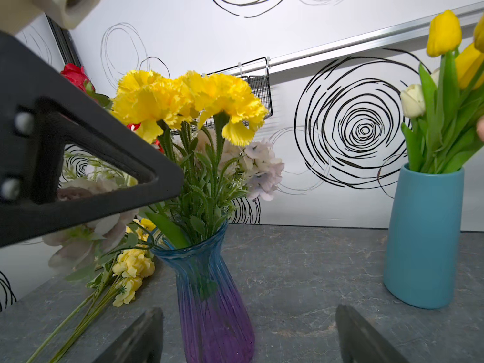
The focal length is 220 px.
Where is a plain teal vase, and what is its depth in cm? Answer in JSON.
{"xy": [425, 218], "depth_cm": 31.0}
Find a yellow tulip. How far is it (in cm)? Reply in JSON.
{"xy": [444, 30], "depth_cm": 25.5}
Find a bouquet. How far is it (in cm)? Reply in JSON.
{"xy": [468, 108], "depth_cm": 23.0}
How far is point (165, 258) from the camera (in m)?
0.24
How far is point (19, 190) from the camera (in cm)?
7.5
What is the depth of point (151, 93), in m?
0.17
